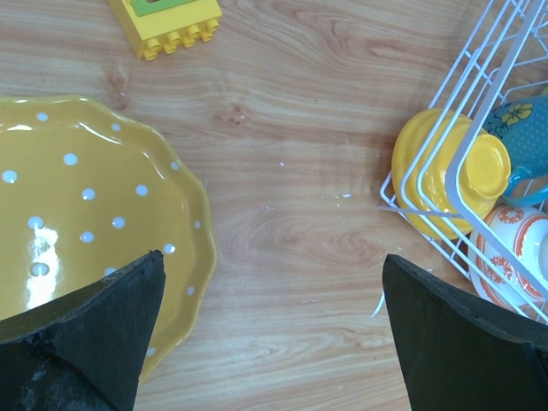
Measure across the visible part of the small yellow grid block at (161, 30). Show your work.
Actual size ≈ 6.3 cm
Opposite edges: (124, 30), (214, 30)
Size in the image = 214 − 124 = 90 px
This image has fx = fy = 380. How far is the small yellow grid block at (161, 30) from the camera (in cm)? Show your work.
Distance = focal length × actual size / size in the image = 380 × 6.3 / 90 = 26.6 cm
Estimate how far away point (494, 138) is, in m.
0.328
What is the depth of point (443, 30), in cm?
42.1
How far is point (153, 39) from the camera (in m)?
0.259
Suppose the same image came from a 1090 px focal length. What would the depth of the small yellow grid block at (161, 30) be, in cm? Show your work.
Distance = focal length × actual size / size in the image = 1090 × 6.3 / 90 = 76.3 cm
